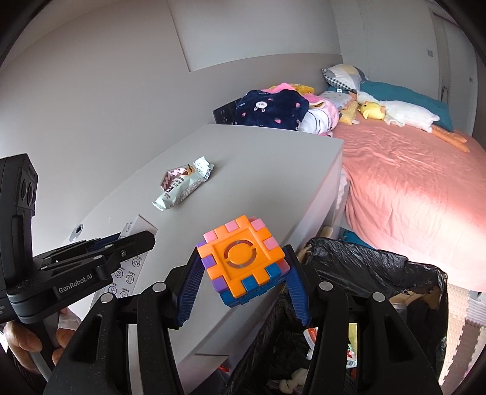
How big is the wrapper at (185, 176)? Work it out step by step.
Real size: about 13.6 cm
Edges: (153, 205), (206, 159)
Apparent size = sqrt((206 - 153)^2 + (205 - 159)^2) = 70 px
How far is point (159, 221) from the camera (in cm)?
31.6
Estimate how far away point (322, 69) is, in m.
1.308
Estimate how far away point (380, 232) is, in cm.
73.3
